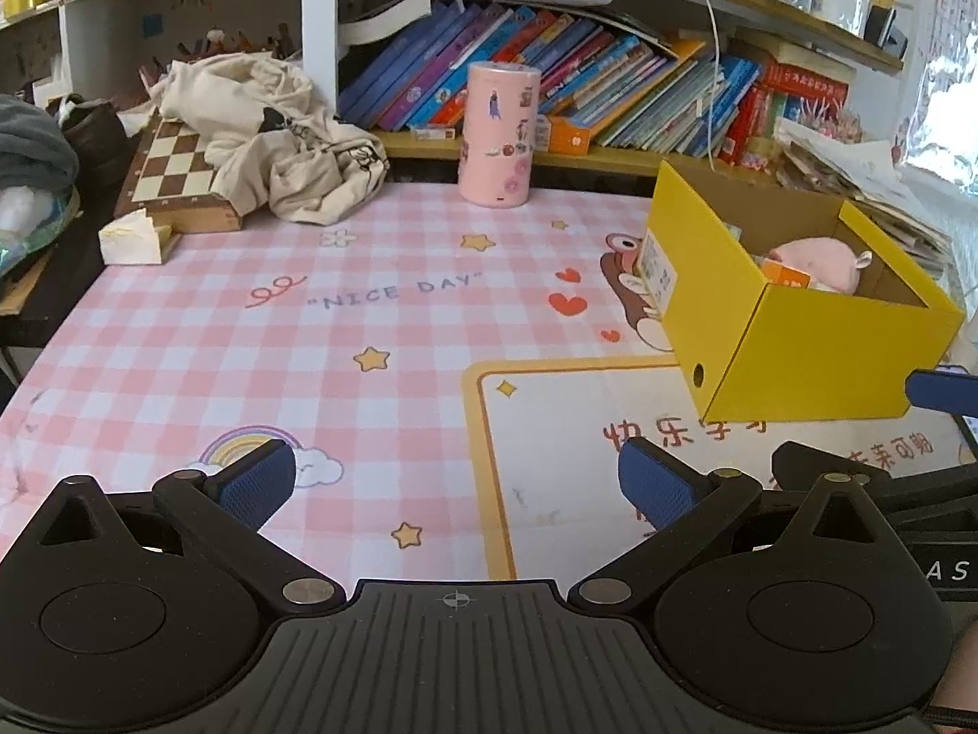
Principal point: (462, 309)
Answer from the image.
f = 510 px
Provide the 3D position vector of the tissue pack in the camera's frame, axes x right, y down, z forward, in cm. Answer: (-32.8, -8.1, 42.9)
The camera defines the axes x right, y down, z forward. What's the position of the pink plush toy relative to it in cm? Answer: (34.9, -5.9, 40.2)
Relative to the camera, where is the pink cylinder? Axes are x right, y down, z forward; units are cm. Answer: (4.4, -20.5, 53.2)
